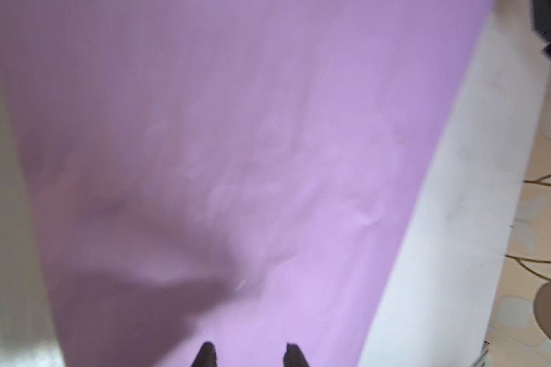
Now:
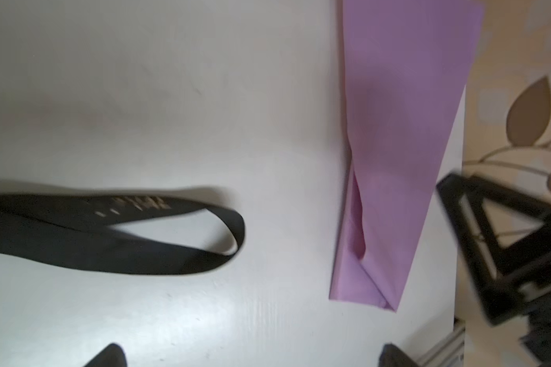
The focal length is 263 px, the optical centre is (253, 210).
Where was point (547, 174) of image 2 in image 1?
out of view
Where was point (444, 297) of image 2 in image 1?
[480, 322]
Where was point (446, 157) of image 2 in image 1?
[514, 176]
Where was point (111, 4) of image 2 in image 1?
out of view
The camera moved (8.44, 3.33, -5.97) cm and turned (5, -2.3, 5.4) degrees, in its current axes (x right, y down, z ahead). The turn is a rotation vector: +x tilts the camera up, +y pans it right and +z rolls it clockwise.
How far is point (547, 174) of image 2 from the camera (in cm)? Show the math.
In image 1: out of view, so can't triangulate
Estimated depth ≈ 46.4 cm
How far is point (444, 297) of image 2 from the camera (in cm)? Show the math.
In image 1: (480, 322)
Lens distortion: small, but non-square pixels can throw off triangulation
Estimated depth ≈ 50.6 cm
